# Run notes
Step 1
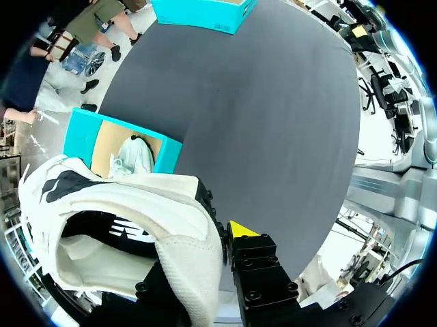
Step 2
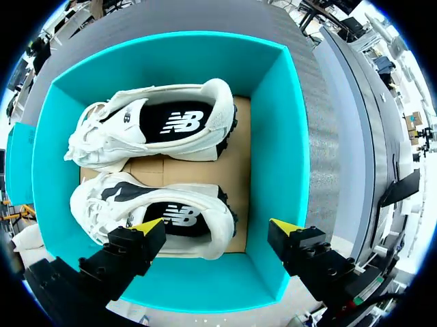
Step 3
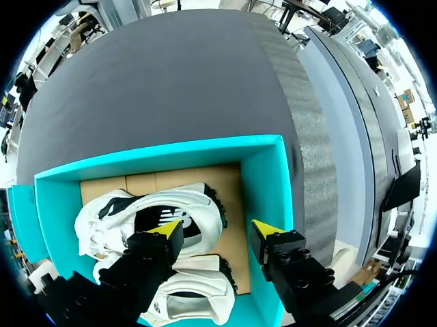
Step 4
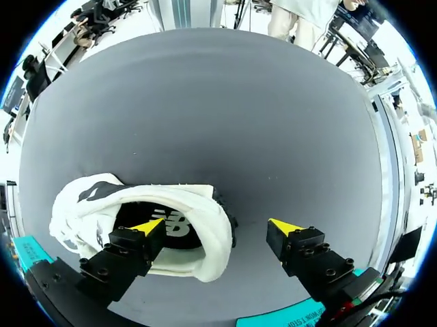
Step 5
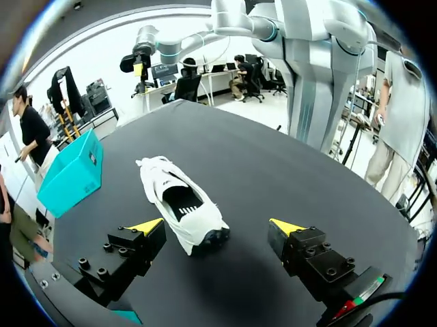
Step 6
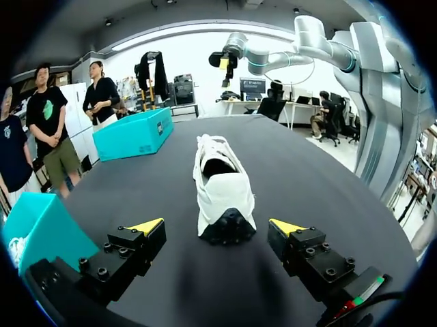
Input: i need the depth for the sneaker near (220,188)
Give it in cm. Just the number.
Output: 15.9
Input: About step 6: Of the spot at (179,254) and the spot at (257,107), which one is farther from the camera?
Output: spot at (257,107)
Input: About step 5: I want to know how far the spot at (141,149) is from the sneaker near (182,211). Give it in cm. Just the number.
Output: 38.9
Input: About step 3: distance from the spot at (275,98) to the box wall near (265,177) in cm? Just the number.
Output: 22.1
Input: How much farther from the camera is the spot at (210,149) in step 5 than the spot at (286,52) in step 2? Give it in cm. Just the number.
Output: 35.5
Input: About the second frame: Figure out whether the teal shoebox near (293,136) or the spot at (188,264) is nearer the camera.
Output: teal shoebox near (293,136)
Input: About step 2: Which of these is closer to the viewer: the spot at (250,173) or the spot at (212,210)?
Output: spot at (212,210)
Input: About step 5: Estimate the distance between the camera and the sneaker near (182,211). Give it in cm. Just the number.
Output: 25.8
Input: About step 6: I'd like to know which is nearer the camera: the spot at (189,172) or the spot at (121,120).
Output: spot at (189,172)
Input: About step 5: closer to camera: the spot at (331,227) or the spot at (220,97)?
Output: spot at (331,227)
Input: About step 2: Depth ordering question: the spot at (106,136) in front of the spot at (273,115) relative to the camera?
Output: yes
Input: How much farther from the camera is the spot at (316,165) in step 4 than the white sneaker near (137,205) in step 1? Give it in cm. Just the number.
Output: 13.8
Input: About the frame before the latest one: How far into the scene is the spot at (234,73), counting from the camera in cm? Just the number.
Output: 324.8
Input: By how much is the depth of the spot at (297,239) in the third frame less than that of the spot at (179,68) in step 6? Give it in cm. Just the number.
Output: 234.3
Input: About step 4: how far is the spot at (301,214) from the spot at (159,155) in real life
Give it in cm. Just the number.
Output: 23.4
